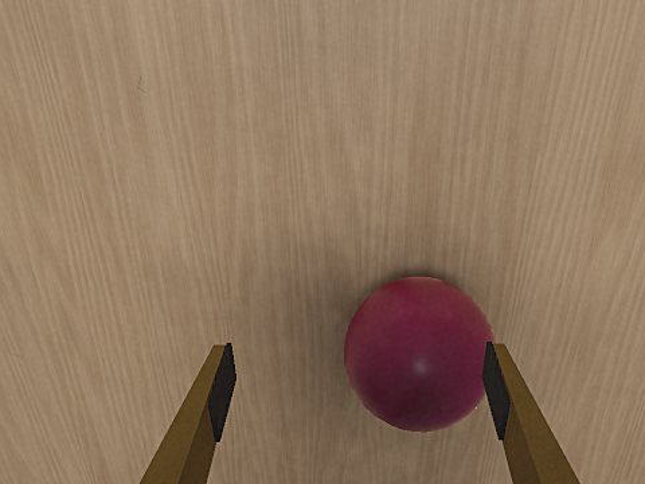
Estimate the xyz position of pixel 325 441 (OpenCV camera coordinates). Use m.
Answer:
(0.002, 0.115, 0.330)

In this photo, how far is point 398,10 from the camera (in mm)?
210

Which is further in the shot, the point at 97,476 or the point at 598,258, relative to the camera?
the point at 97,476

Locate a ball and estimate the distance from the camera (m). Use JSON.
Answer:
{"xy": [418, 354], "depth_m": 0.217}

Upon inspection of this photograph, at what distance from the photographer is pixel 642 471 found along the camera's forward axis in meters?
0.328

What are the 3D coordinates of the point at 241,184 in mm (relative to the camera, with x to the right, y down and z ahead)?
(-35, -25, 251)

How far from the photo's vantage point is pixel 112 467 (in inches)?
13.86

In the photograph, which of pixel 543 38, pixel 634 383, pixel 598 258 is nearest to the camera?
pixel 543 38

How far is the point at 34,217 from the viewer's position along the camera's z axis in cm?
26.7

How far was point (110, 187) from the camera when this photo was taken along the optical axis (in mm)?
257

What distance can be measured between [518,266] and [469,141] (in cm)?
6.8

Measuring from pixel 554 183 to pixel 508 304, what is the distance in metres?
0.066

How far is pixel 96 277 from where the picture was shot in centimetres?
28.2

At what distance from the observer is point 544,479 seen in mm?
111

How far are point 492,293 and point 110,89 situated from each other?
19.1 centimetres

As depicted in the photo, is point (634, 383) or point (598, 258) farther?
point (634, 383)

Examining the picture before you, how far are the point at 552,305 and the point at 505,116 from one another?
0.334 feet

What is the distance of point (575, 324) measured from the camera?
0.277m
